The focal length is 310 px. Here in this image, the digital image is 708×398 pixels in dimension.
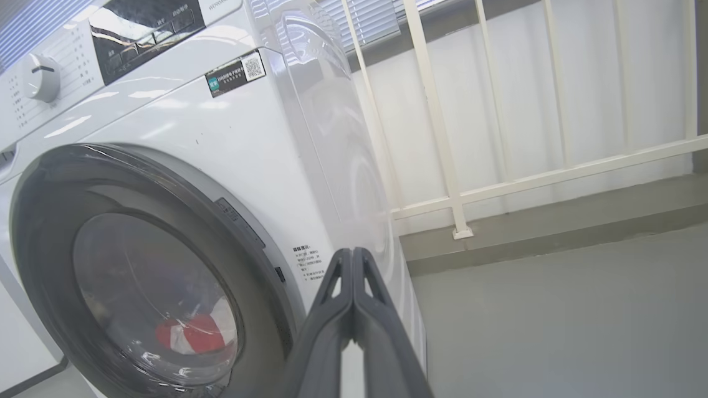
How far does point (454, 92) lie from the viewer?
40.44 inches

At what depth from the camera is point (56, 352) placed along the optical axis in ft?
4.02

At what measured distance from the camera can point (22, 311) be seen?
3.877 feet

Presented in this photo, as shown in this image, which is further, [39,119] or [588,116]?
[588,116]

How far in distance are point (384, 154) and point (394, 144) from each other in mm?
50

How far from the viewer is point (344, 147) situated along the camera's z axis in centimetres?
45.2

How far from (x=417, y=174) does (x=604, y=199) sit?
657 mm

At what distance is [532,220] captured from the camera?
110.5cm

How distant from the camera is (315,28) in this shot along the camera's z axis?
1.424 feet

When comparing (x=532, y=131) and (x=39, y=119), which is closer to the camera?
(x=39, y=119)

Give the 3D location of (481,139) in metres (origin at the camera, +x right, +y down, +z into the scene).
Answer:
(0.432, -0.200, 1.057)

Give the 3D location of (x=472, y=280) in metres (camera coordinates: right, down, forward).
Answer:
(0.380, 0.264, 0.990)

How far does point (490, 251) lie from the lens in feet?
3.38

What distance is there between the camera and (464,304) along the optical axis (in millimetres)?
895

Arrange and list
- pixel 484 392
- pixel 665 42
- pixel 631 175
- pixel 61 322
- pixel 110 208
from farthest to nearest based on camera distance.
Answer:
pixel 631 175 → pixel 665 42 → pixel 484 392 → pixel 61 322 → pixel 110 208

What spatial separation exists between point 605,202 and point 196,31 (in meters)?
1.29

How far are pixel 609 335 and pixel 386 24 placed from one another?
1.00m

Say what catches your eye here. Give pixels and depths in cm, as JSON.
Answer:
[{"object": "closed washing machine door", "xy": [47, 246], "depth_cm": 40.4}, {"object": "clothes", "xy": [194, 334], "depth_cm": 51.9}]
